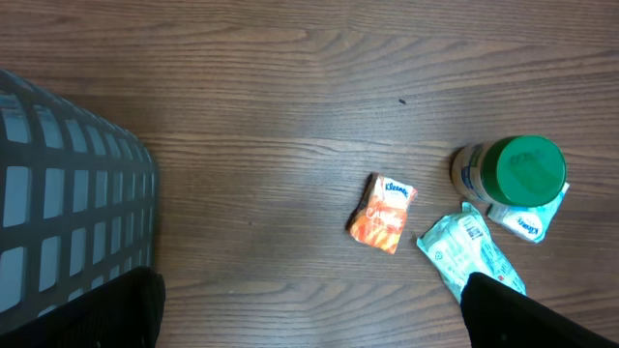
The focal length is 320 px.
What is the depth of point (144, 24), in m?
0.35
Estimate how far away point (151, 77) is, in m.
0.35
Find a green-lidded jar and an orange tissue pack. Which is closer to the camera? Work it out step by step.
Green-lidded jar: at (510, 169), depth ≈ 27.7 cm
Orange tissue pack: at (379, 218), depth ≈ 32.7 cm
Depths: 27.7 < 32.7
Answer: green-lidded jar
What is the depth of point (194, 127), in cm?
35.0
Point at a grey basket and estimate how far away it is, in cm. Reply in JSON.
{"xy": [80, 173], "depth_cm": 19.2}
